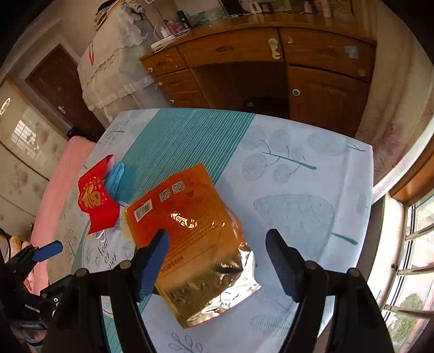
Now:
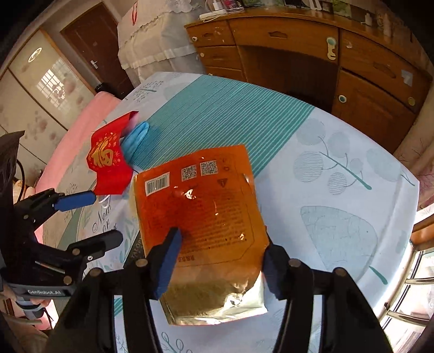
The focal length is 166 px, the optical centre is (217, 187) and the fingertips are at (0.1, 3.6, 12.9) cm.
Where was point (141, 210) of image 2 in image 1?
[135, 234]
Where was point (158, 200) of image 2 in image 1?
[147, 222]
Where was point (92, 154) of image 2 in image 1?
[82, 198]
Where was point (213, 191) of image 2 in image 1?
[186, 201]
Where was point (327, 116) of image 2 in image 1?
[268, 119]
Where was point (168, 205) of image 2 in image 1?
[155, 222]
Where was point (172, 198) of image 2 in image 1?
[157, 217]
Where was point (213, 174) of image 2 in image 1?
[183, 190]
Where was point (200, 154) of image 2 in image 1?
[170, 179]
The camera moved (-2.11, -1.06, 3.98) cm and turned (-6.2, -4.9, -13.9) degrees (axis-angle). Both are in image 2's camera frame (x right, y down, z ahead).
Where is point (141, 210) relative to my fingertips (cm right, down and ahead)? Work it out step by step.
Same point in image 1: (135, 234)
Lens distortion: too large to triangulate
Depth by eye ≈ 13.5 cm
Right of the camera ≈ -6.7 cm
Down from the camera ≈ 2.1 cm
Offset = (right, down, depth) − fingertips = (-6.7, 2.1, 13.5) − (0.1, 3.6, 12.9) = (-6.8, -1.5, 0.6) cm
Between the fingers? no
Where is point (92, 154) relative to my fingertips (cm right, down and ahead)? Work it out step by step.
Same point in image 1: (82, 198)
Lens distortion: too large to triangulate
Depth by eye ≈ 20.1 cm
Right of the camera ≈ -19.5 cm
Down from the camera ≈ -5.2 cm
Offset = (right, down, depth) − fingertips = (-19.5, -5.2, 20.1) − (0.1, 3.6, 12.9) = (-19.6, -8.8, 7.2) cm
Between the fingers? no
